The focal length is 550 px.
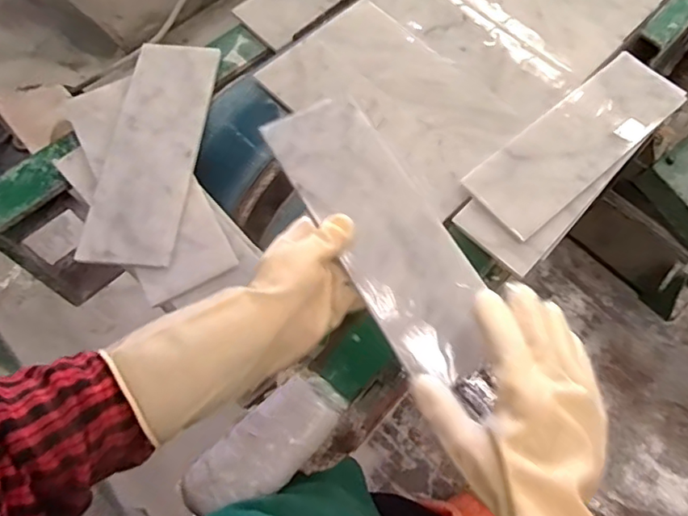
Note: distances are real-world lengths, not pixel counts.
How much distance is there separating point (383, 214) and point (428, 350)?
0.429ft

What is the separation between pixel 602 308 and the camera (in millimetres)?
1349

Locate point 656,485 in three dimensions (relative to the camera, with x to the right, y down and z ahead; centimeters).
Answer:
(68.7, 49.9, 117.9)

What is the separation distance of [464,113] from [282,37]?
0.905ft

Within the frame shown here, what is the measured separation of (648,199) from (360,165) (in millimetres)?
832

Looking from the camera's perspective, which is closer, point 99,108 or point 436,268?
point 436,268

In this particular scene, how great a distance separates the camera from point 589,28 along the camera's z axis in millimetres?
717

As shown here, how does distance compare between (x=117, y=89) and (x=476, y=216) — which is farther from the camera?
(x=117, y=89)

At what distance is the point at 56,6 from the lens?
1.673 m

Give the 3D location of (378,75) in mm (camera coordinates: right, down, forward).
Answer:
(44, -233, 691)

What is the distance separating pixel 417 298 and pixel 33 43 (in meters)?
1.651

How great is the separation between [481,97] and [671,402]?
3.206 ft

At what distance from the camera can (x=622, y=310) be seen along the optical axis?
4.408 ft

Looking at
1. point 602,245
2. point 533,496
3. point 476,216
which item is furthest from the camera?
point 602,245

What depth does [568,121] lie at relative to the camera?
25.01 inches

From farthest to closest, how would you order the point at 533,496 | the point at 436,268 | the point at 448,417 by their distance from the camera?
1. the point at 436,268
2. the point at 448,417
3. the point at 533,496

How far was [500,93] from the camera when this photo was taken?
0.685 meters

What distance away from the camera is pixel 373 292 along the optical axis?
1.557ft

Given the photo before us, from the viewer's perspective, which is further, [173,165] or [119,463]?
[173,165]

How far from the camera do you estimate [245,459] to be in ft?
1.773

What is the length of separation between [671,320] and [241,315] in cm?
126.7

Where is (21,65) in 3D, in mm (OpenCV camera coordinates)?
(-920, -555, 1625)

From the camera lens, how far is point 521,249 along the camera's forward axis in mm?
587
